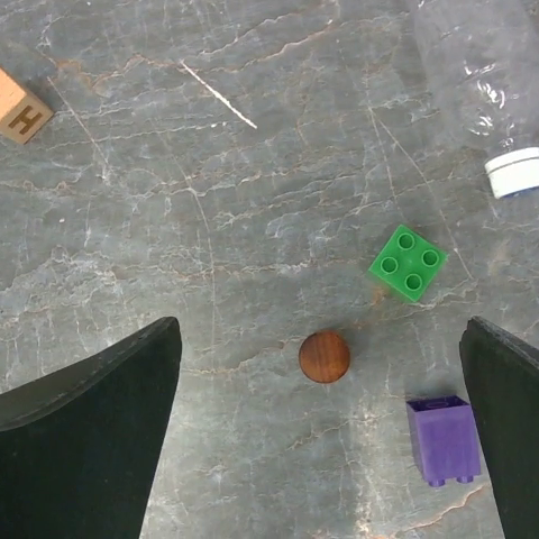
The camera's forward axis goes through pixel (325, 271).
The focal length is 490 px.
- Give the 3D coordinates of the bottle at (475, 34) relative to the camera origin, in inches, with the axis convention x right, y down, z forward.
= (3.3, -5.2, 10.5)
